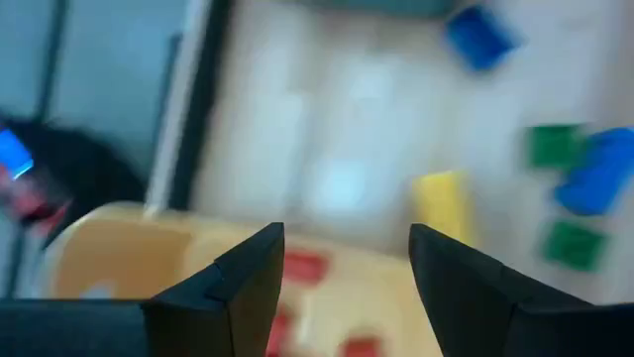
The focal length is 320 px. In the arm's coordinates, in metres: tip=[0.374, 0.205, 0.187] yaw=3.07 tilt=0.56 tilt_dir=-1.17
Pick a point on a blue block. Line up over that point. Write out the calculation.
Blue block: at (480, 41)
Going straight down, the gripper lands at: (389, 231)
Gap right in the image ~ 0.079 m
Gap up in the image ~ 0.147 m
Image right, in the arm's axes = (cos(yaw), sin(yaw)) = (cos(3.07), sin(3.07)) = (-0.997, 0.072)
Image up, in the arm's axes = (-sin(yaw), cos(yaw)) = (-0.072, -0.997)
Move = gap right * image right + gap up * image up = 0.079 * (-0.997, 0.072) + 0.147 * (-0.072, -0.997) = (-0.089, -0.141) m
New position = tip + move = (0.374, 0.205) + (-0.089, -0.141) = (0.285, 0.064) m
Length of the move = sqrt((-0.089)**2 + (-0.141)**2) = 0.167 m
Already lined up (within 0.02 m)? 0.167 >= 0.02, so no
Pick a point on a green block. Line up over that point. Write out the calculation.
Green block: at (576, 243)
Going straight down, the gripper lands at: (389, 231)
Gap right in the image ~ 0.134 m
Gap up in the image ~ -0.009 m
Image right, in the arm's axes = (cos(yaw), sin(yaw)) = (cos(3.07), sin(3.07)) = (-0.997, 0.072)
Image up, in the arm's axes = (-sin(yaw), cos(yaw)) = (-0.072, -0.997)
Move = gap right * image right + gap up * image up = 0.134 * (-0.997, 0.072) + (-0.009) * (-0.072, -0.997) = (-0.133, 0.019) m
New position = tip + move = (0.374, 0.205) + (-0.133, 0.019) = (0.241, 0.224) m
Length of the move = sqrt((-0.133)**2 + 0.019**2) = 0.134 m
Already lined up (within 0.02 m)? 0.134 >= 0.02, so no
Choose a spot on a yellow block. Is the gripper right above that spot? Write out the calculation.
Yellow block: at (441, 202)
Going straight down, the gripper lands at: (389, 231)
Gap right in the image ~ 0.042 m
Gap up in the image ~ 0.022 m
Image right, in the arm's axes = (cos(yaw), sin(yaw)) = (cos(3.07), sin(3.07)) = (-0.997, 0.072)
Image up, in the arm's axes = (-sin(yaw), cos(yaw)) = (-0.072, -0.997)
Move = gap right * image right + gap up * image up = 0.042 * (-0.997, 0.072) + 0.022 * (-0.072, -0.997) = (-0.043, -0.019) m
New position = tip + move = (0.374, 0.205) + (-0.043, -0.019) = (0.331, 0.186) m
Length of the move = sqrt((-0.043)**2 + (-0.019)**2) = 0.047 m
Lined up (within 0.02 m)? 0.047 >= 0.02, so no
